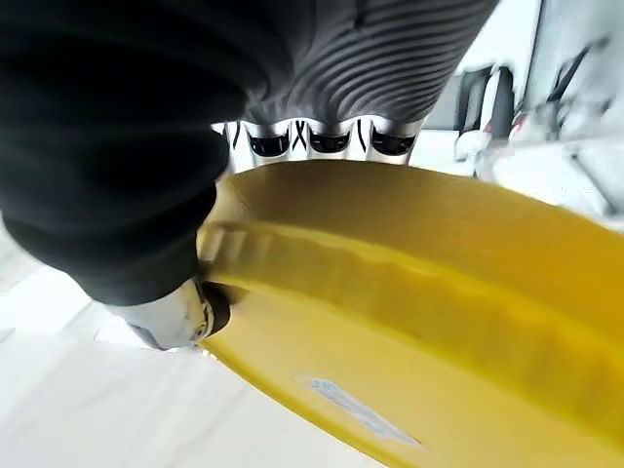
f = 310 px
How much greater is the camera distance to the spot at [318, 376] than to the spot at [433, 24]? Use a full sentence.
Answer: Relative to the camera, the spot at [318, 376] is deeper than the spot at [433, 24] by 116 millimetres.
Looking at this photo, what's the depth of the spot at [417, 204]? Use a full sentence.
Answer: The spot at [417, 204] has a depth from the camera of 73 millimetres.
What is the depth value of the spot at [410, 283]? Use a full sentence.
Answer: Measured from the camera, the spot at [410, 283] is 61 millimetres away.
Judge whether the spot at [435, 184] lies more than 150 millimetres away from the camera. Yes or no?
Answer: No
